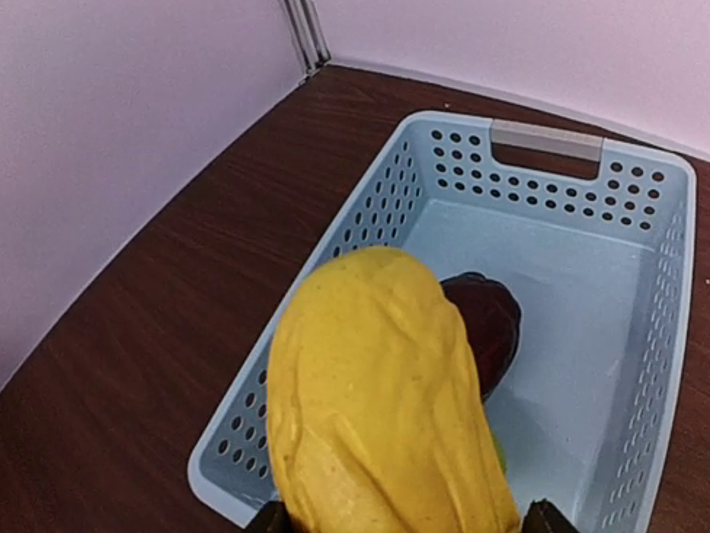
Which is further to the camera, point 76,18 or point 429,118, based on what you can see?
point 76,18

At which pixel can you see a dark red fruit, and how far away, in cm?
(485, 321), 25.7 cm

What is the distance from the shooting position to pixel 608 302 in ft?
1.01

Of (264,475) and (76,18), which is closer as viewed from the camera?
(264,475)

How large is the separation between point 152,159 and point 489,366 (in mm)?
445

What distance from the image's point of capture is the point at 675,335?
20.5 centimetres

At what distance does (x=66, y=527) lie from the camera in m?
0.30

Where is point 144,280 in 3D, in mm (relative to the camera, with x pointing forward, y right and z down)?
(440, -200, 13)

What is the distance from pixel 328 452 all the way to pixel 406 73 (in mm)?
565

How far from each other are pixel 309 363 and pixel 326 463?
0.02m

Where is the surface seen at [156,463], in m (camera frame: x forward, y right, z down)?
(0.323, -0.148, 0.142)

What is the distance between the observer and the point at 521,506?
24.7cm

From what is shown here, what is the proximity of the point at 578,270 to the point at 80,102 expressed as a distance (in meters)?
0.48

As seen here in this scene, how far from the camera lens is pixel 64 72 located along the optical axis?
404mm

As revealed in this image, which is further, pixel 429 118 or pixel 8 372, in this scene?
pixel 8 372

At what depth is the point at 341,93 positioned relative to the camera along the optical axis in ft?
1.81

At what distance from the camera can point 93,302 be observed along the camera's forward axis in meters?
0.44

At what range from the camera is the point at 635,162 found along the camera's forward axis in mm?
283
